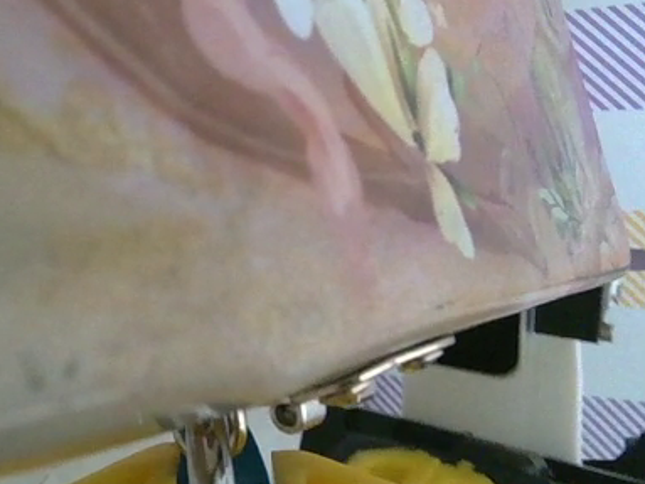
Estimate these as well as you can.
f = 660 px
Taking depth into account, what's the distance between pixel (447, 439) and pixel (135, 471)?
12.3 centimetres
how far away is pixel (559, 381) from the camera in this shot
18.6 centimetres
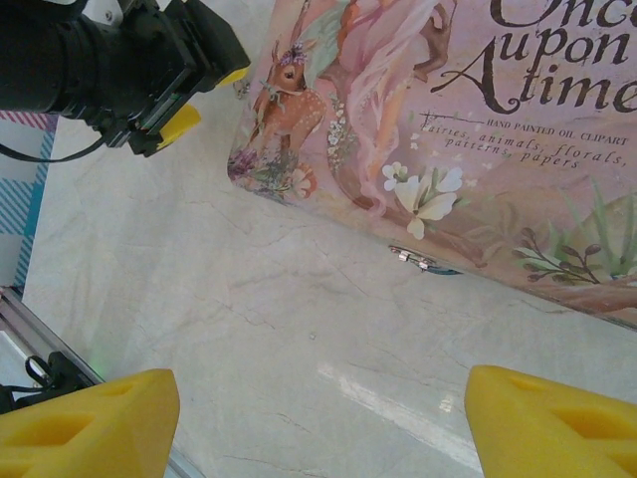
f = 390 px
Taking depth into account, what's the distance between pixel (396, 197) and pixel (329, 384)?
16.5 centimetres
how far away is pixel (396, 197) from the camera in this shot
17.3 centimetres
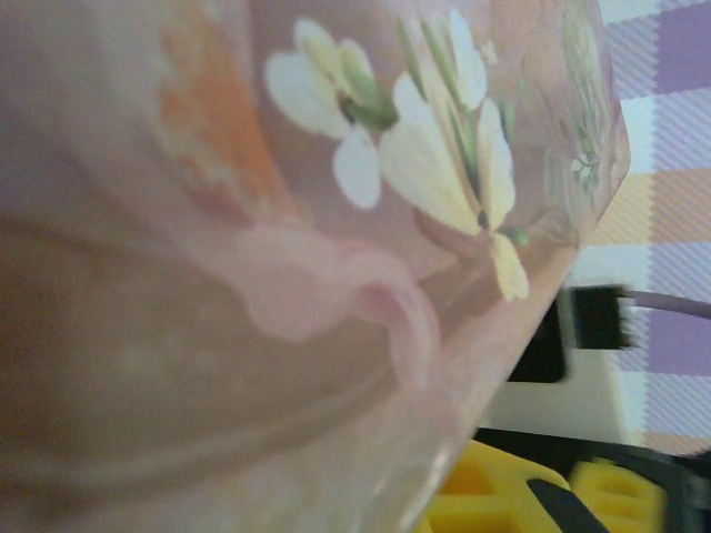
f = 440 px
Taking depth into account, what's the distance between pixel (634, 49) and pixel (580, 349)?
50.8 centimetres
how far away is pixel (461, 456) from the camera in this shot
6.9 centimetres
